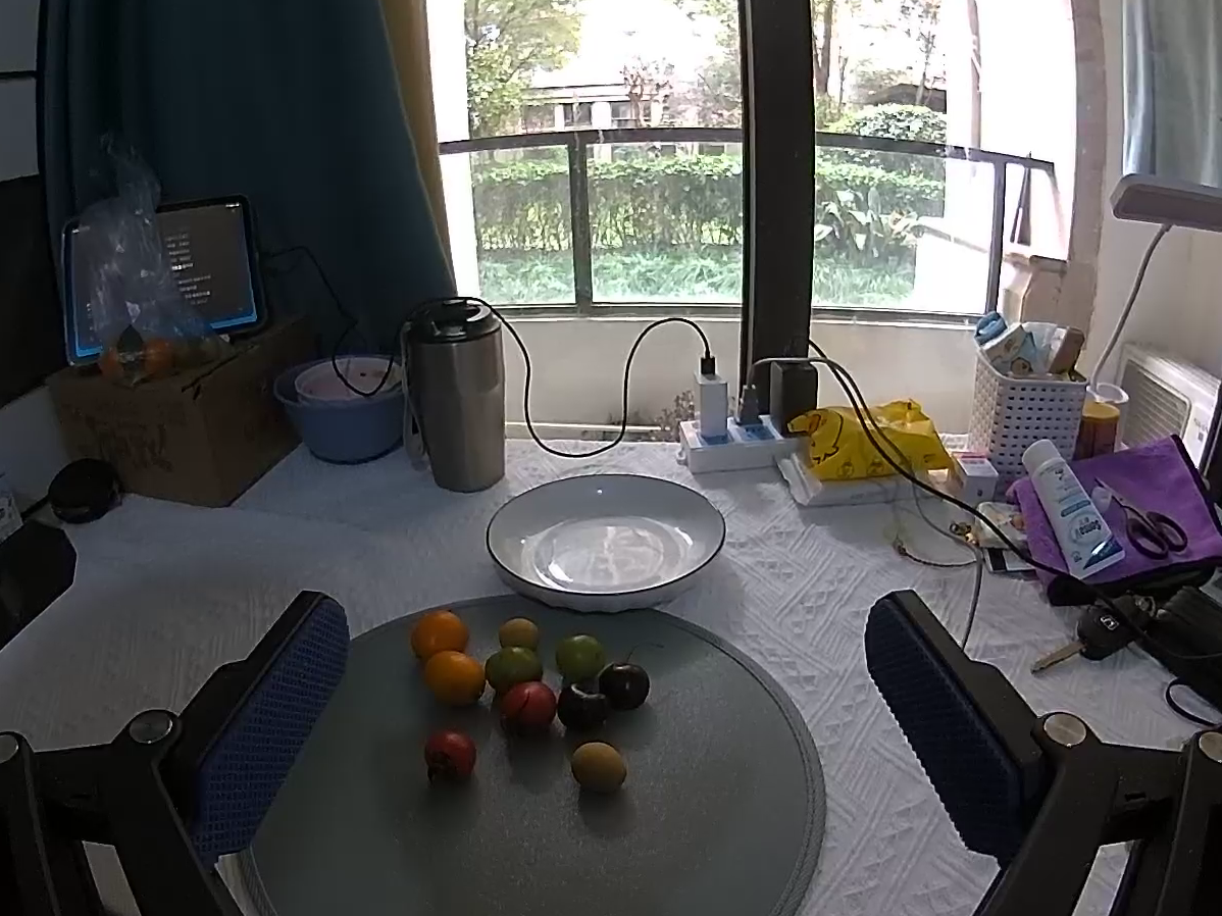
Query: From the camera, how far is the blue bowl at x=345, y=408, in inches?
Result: 22.8 inches, roughly.
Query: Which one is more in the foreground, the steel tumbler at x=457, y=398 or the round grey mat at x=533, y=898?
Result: The round grey mat is closest.
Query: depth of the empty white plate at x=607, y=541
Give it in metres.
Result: Depth: 0.490 metres.
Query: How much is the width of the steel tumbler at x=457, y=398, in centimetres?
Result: 9.2 centimetres or so.
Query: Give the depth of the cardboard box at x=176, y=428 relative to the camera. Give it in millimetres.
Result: Close to 499 millimetres.
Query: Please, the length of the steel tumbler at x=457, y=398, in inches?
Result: My estimate is 7.2 inches.
